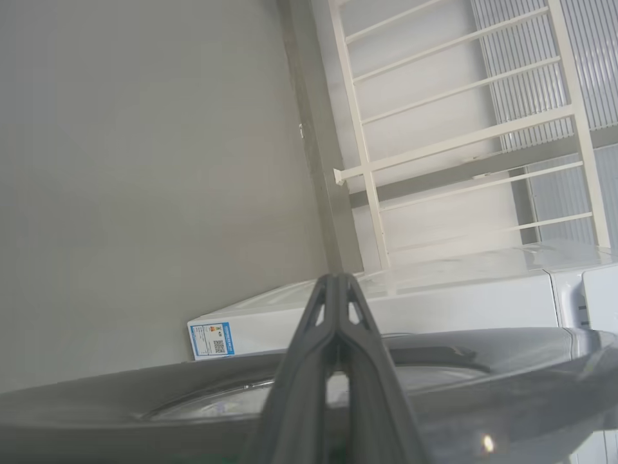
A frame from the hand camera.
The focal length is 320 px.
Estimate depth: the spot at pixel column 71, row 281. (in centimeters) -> 50.7cm
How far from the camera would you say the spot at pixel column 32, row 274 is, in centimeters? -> 46.8cm
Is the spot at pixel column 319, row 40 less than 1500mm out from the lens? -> yes
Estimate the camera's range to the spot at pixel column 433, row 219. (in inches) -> 39.9in
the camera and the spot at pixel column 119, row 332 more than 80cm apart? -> no
